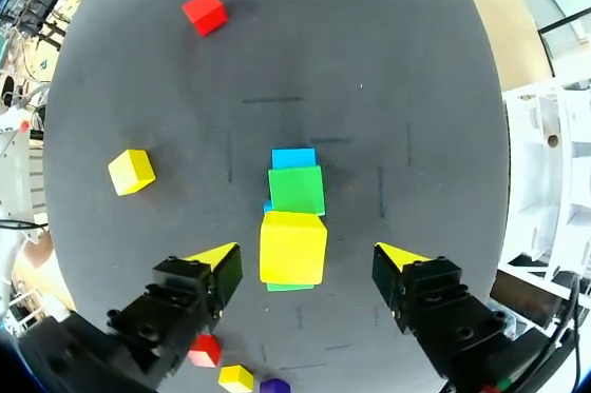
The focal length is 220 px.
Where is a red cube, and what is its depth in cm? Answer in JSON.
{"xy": [206, 12], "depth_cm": 14.1}
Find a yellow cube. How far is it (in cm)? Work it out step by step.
Pixel: (292, 243)
Opposite edges: (259, 246), (324, 250)
Apparent size = √((324 − 259)² + (250 − 246)²) = 65 px
Real size ≈ 2.9 cm
Depth = focal length × real size ÷ apparent size = 220 × 2.9 ÷ 65 = 9.8 cm
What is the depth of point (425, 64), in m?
0.198
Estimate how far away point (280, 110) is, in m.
0.180
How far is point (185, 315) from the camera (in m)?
0.047
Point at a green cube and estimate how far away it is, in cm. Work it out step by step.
Pixel: (298, 191)
Opposite edges: (271, 194), (322, 190)
Apparent size = √((322 − 271)² + (194 − 190)²) = 51 px
Real size ≈ 3.0 cm
Depth = focal length × real size ÷ apparent size = 220 × 3.0 ÷ 51 = 12.9 cm
